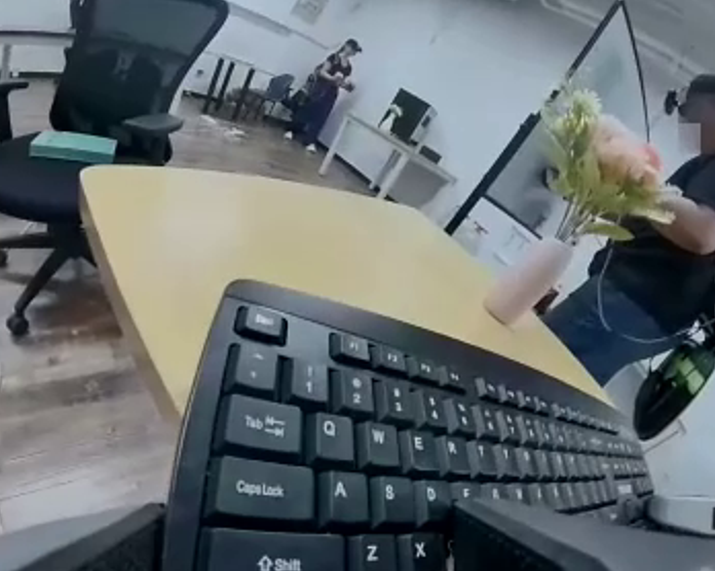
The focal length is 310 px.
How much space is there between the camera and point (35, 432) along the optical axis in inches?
19.36

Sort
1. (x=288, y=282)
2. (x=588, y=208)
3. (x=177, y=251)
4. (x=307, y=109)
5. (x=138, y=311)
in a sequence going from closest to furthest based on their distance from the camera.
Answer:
(x=138, y=311) → (x=177, y=251) → (x=288, y=282) → (x=588, y=208) → (x=307, y=109)

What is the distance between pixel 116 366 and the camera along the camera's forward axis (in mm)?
774

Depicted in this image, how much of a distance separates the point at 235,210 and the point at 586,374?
24.95 inches

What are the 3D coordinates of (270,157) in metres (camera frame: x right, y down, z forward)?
(-0.930, -1.453, 3.366)

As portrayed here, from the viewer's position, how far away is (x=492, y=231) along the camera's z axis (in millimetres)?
3147

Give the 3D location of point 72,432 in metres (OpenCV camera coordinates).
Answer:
(-0.747, 0.349, 0.554)

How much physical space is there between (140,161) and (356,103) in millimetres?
4072

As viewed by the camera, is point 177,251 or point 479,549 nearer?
point 479,549

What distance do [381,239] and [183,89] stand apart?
16.321 feet

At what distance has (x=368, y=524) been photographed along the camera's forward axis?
7.3 centimetres

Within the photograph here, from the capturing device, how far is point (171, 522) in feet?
0.18

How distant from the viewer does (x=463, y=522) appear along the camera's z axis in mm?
74

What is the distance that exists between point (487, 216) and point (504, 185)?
2.17m

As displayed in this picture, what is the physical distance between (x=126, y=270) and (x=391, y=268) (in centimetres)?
26.1

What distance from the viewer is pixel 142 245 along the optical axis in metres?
0.18

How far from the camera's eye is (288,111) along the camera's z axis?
15.511 feet

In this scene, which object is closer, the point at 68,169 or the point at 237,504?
the point at 237,504

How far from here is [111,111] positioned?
861 millimetres

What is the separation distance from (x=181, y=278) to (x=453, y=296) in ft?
1.01

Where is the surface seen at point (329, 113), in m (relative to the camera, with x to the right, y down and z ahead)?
(-0.351, -2.482, 4.365)

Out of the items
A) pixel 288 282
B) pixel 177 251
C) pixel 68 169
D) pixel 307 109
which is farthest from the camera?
pixel 307 109

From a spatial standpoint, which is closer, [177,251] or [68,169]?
[177,251]
